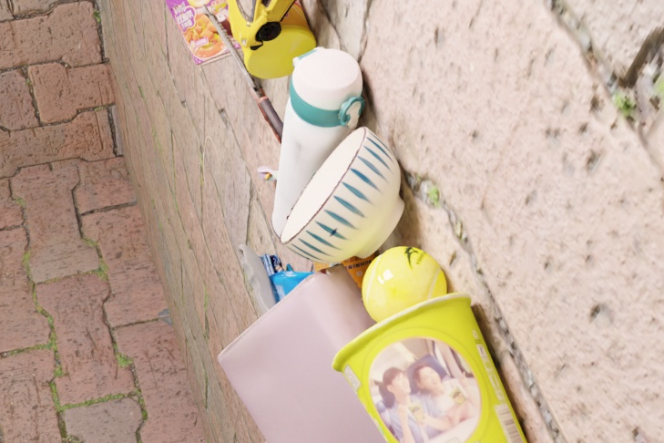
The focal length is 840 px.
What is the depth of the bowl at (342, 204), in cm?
68.7
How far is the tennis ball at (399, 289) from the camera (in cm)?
64.5
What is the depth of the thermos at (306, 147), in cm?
78.6
